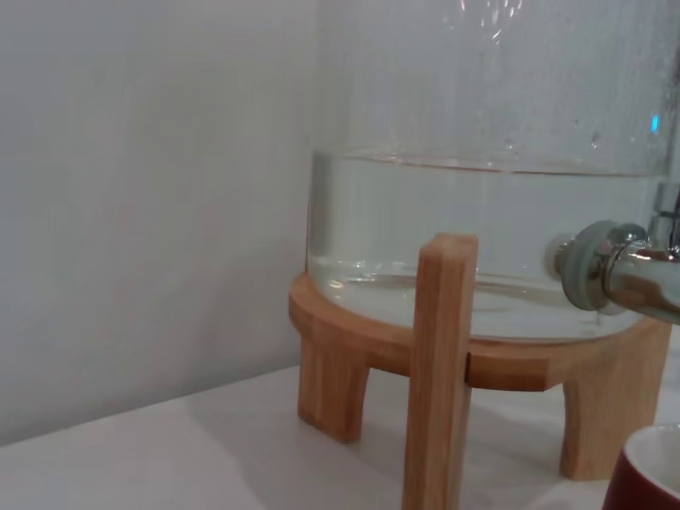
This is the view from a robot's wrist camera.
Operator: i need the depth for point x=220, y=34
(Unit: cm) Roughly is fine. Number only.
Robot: 36
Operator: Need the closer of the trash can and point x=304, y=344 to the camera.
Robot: not found
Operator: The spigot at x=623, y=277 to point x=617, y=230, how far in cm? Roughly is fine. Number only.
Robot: 2
